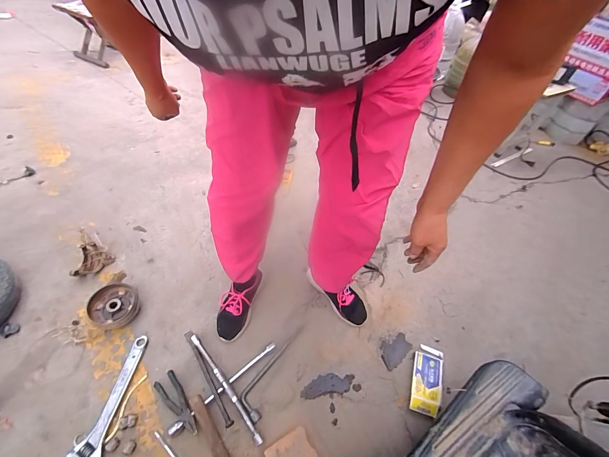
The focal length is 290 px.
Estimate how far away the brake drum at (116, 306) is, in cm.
91.8
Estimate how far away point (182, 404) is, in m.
0.777
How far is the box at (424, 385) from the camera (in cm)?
87.5
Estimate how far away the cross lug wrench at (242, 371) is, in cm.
82.2
